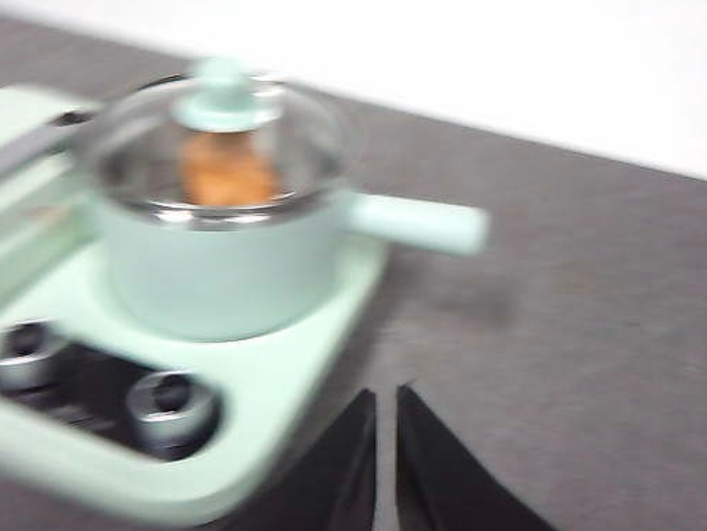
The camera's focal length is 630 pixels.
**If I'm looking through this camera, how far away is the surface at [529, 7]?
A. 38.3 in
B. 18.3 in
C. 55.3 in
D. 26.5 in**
D.

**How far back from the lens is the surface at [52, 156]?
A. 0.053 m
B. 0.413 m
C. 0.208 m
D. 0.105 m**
B.

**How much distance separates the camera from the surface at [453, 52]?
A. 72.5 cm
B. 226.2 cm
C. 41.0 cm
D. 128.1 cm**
A.

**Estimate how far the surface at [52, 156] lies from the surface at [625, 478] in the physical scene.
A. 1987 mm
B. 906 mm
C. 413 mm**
C.

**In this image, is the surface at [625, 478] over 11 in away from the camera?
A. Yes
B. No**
A.

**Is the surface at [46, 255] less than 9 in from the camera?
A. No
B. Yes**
A.

